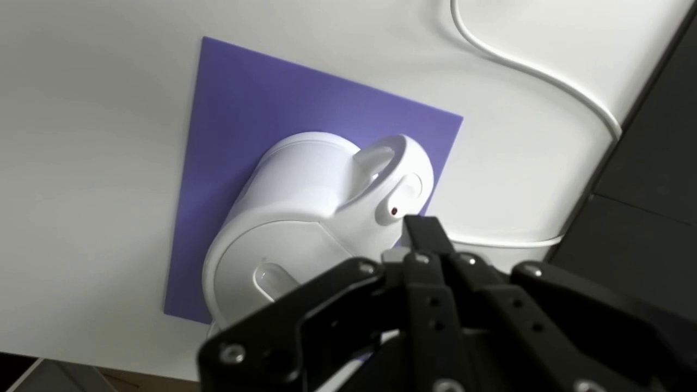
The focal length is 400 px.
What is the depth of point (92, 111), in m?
0.395
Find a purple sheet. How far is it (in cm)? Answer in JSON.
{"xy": [264, 98], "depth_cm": 38.7}
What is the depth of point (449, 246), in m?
0.140
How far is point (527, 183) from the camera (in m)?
0.418
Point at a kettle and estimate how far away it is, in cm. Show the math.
Position in the image: (328, 196)
Endpoints: (207, 254), (427, 156)
Size in pixels = sqrt((427 - 207)^2 + (254 - 156)^2) = 241 px
True size: about 15.6 cm
Depth = focal length * true size / size in pixels = 400 * 15.6 / 241 = 25.9 cm
